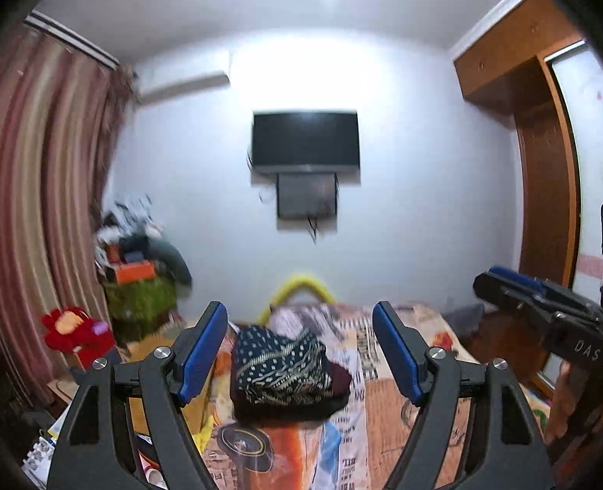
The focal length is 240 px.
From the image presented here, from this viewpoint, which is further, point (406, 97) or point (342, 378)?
point (406, 97)

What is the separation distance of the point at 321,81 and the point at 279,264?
140.6 cm

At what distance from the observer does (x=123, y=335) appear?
1.292m

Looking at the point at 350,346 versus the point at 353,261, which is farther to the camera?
the point at 353,261

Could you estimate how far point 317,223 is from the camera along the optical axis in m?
1.627

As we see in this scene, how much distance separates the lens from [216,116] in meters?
1.505

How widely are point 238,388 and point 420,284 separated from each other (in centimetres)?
168.6

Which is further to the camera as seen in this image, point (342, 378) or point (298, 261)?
point (298, 261)

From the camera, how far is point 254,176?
157.7 centimetres

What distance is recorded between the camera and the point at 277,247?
1.650 meters

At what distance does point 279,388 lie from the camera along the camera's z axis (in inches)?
15.84

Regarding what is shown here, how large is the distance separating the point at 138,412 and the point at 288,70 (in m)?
2.099

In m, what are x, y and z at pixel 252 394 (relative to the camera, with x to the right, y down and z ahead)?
(-0.097, 0.295, 0.395)

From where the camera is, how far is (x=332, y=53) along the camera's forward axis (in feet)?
4.652

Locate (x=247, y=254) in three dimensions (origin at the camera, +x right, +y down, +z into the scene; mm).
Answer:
(-386, 70, 1655)

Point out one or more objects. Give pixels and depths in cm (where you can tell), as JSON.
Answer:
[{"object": "red plush toy", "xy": [75, 330]}, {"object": "TV", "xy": [305, 143], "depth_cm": 148.3}, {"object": "wooden wardrobe", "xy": [547, 168]}, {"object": "folded dark blue garment", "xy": [284, 369], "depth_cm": 43.7}, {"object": "colourful printed bed sheet", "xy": [396, 419], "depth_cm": 41.1}]

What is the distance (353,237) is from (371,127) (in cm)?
82.3

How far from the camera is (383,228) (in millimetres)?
1632
